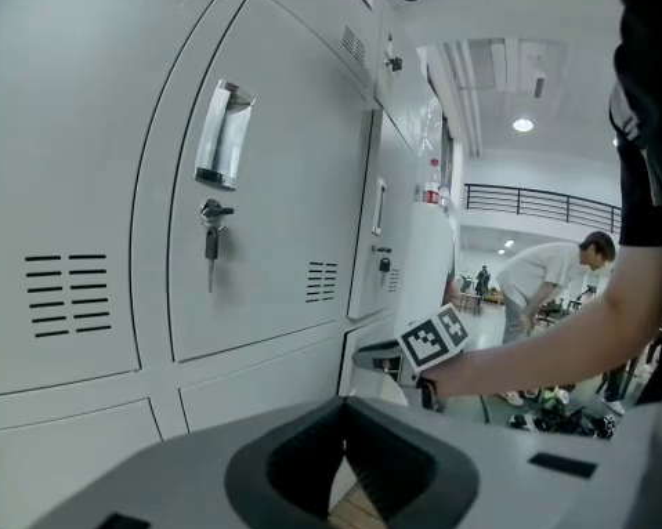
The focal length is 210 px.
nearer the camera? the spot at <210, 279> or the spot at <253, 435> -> the spot at <253, 435>
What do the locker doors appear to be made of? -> They appear to be made of painted metal.
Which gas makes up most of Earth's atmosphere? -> Nitrogen
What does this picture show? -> A wide-angle view past a dark gripper shows pale metal lockers on the left, an outstretched arm on the right, and a person in a white top bending over in a bright room behind.
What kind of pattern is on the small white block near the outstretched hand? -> Black-and-white square marker patterns
